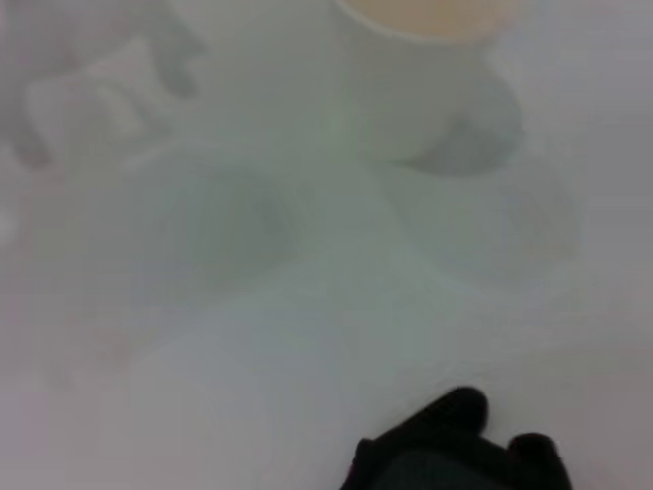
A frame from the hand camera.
How far into the scene is pixel (x=522, y=252), counting from the camera? Use centimetres. Just the number. 27.5
What's the distance to pixel (x=344, y=272) from the camera position? Use centimetres. Just the number. 26.6
Of pixel (x=291, y=393) and pixel (x=535, y=234), which one is farther from the camera? pixel (x=535, y=234)
How far into the scene is pixel (x=261, y=125), counting from the camera? Use centimetres. Just the number. 29.9
Find the depth of pixel (x=331, y=335). Use centimetres. Just the number. 25.3
